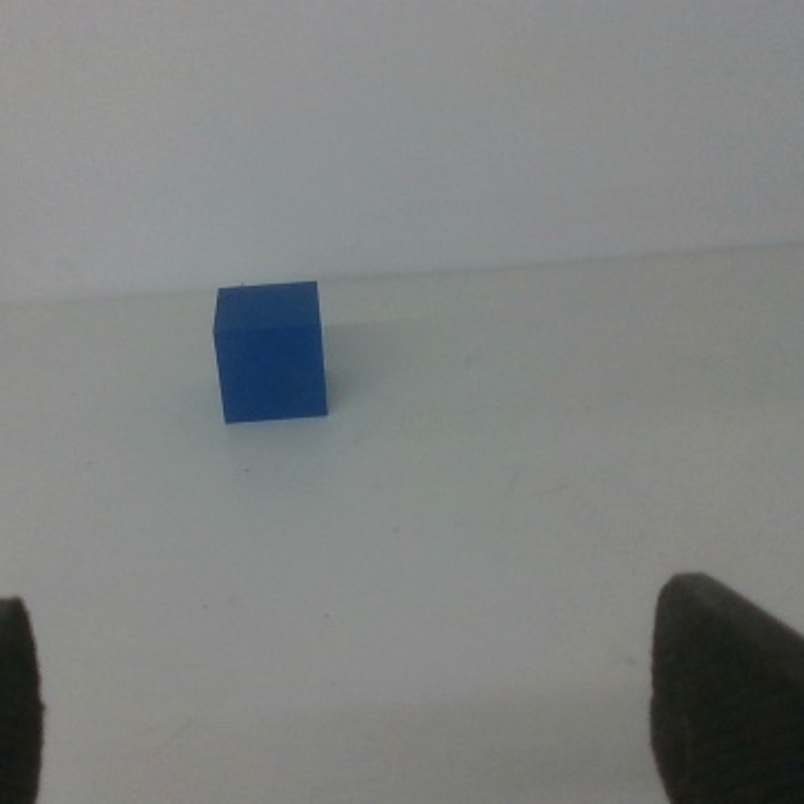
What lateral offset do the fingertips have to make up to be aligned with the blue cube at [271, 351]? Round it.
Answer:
left 0.03 m
